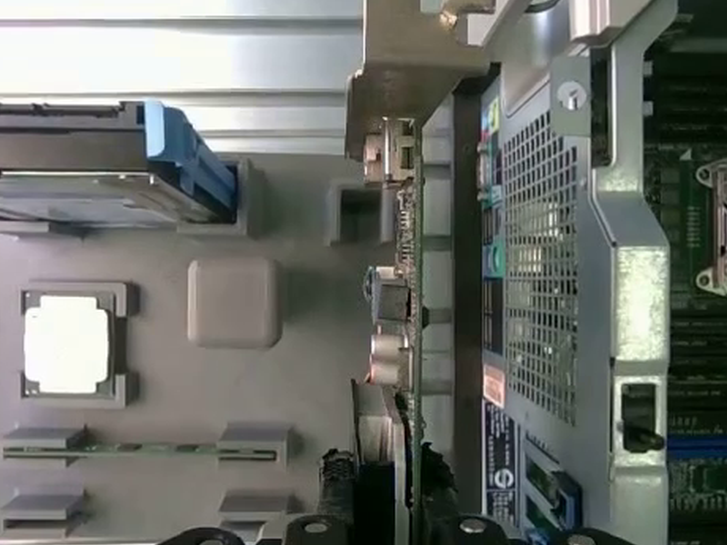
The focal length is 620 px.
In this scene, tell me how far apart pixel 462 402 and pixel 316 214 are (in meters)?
0.128

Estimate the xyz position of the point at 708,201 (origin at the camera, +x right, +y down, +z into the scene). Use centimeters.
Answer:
(18.4, -3.8, 33.2)

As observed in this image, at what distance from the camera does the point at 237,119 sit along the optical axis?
1.127ft

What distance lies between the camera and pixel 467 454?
1.082ft

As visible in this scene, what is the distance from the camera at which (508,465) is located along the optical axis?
32.9 centimetres

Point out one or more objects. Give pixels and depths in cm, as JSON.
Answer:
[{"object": "gpu", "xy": [392, 425], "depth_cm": 14.1}]

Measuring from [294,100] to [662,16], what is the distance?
0.652ft

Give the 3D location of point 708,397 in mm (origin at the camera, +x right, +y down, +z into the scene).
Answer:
(184, 67, 330)

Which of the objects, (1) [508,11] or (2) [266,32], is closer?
(1) [508,11]

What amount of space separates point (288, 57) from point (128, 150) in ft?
0.592

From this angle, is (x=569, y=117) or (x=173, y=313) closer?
(x=569, y=117)

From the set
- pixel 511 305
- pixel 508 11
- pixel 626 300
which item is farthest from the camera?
pixel 511 305

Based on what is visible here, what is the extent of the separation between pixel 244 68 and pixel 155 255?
11.3cm

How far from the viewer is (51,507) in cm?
30.8

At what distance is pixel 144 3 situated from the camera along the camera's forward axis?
1.123ft

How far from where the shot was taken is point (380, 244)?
0.337 meters

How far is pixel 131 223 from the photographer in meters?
0.305

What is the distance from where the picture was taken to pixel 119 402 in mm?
320
